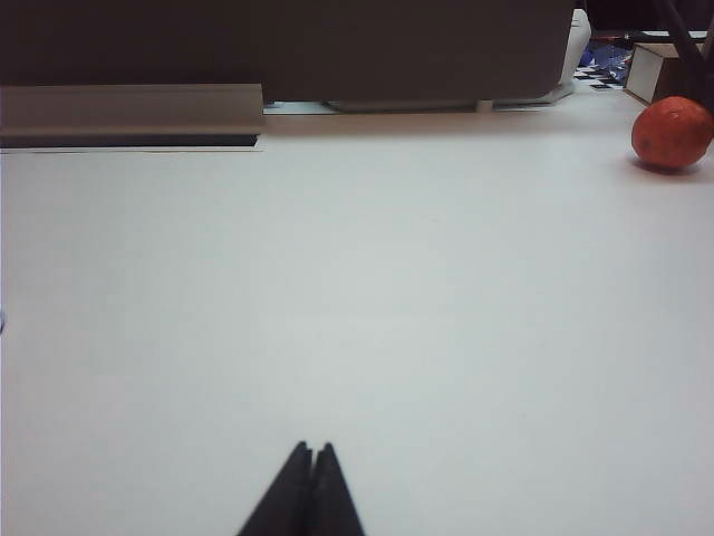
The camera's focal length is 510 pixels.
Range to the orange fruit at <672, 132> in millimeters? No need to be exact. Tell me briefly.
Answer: 541 millimetres or so.
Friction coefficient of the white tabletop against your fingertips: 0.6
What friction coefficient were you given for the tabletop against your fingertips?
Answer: 0.6
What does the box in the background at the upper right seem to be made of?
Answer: Probably cardboard or wood
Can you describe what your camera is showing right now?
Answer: I see a mostly bare white tabletop with my dark gripper tips at the bottom, a round orange object at the upper right, and a large dark panel across the top.
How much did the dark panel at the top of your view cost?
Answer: I can't tell its price from the picture.
